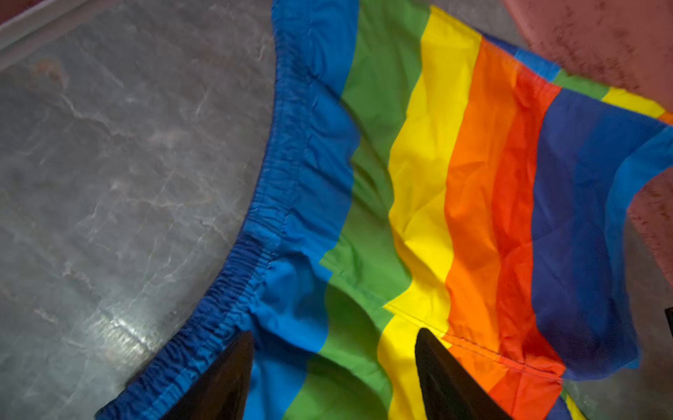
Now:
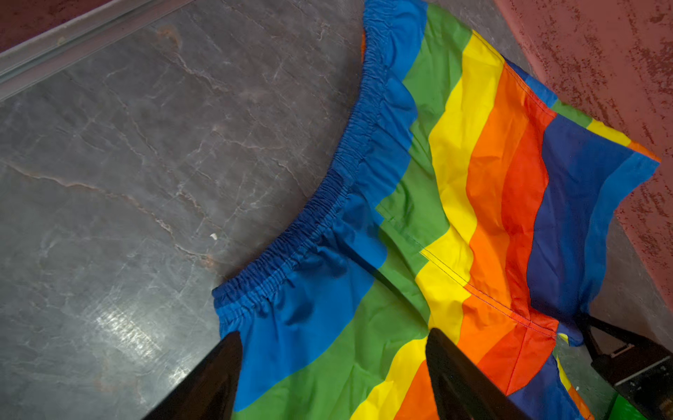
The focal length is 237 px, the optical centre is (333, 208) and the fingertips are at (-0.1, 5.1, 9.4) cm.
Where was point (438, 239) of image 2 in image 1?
[401, 293]
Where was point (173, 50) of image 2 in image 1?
[55, 89]
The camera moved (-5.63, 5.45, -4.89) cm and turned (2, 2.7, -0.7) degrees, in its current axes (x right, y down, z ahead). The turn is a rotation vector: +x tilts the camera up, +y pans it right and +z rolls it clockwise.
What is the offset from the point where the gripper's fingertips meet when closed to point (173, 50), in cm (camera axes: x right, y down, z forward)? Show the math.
In image 1: (55, 89)
Lens distortion: small
With the camera's turn undone = (55, 89) rotated by (-2, -2.7, 0.7) degrees = (34, 89)
Disparity in x = 34 - 173 = -139 px
Pixels from centre = 34 - 333 = -299 px
Depth = (focal length * move right - pixels from centre * move ahead) / disparity = (237 * (-5.63) - (-299) * (-4.89)) / (-139) = (-1334.31 - 1462.11) / (-139) = -2796.42 / (-139) = 20.1 cm
Right of the camera ~ -13.7 cm
Down from the camera ~ -12.6 cm
From the fingertips = (right, down, depth) - fingertips = (-13.7, -12.6, 20.1) - (-0.1, 5.1, 9.4) = (-13.6, -17.7, 10.7) cm
Between the fingers? no
